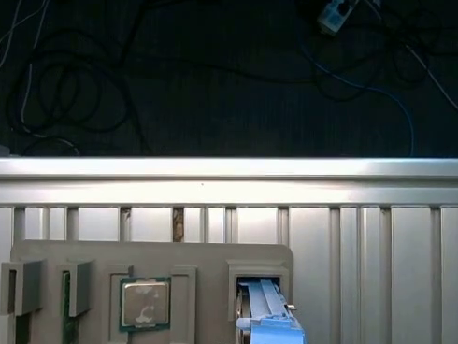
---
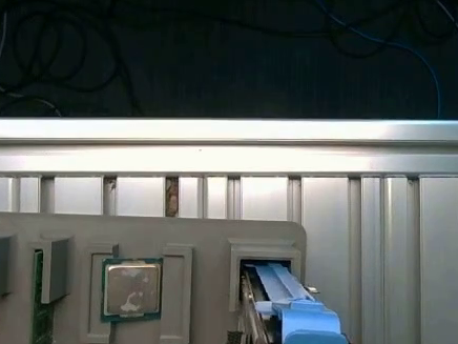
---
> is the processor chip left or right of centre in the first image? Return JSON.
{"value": "left"}
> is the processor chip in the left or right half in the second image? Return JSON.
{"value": "left"}
